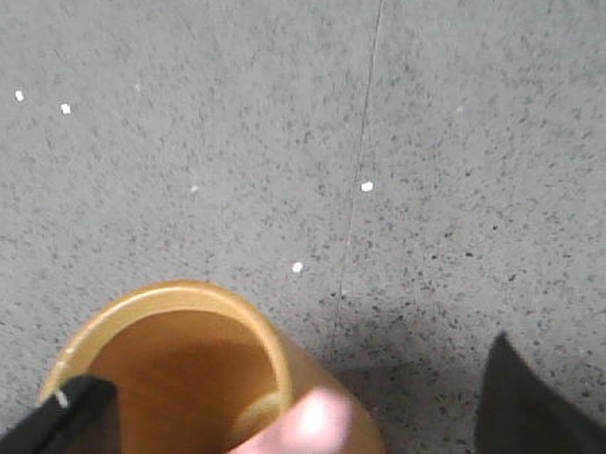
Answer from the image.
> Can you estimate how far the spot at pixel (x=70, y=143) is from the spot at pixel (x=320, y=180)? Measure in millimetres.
Around 176 mm.
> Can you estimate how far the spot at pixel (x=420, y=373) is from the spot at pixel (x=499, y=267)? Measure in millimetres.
Around 60 mm.
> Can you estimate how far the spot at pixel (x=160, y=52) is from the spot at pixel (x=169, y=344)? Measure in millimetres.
Around 268 mm.
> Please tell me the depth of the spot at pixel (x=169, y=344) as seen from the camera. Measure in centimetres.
Around 24.1 cm.
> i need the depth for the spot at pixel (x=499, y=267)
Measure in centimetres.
Around 32.2 cm.
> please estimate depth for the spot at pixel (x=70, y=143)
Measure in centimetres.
Around 44.6 cm.
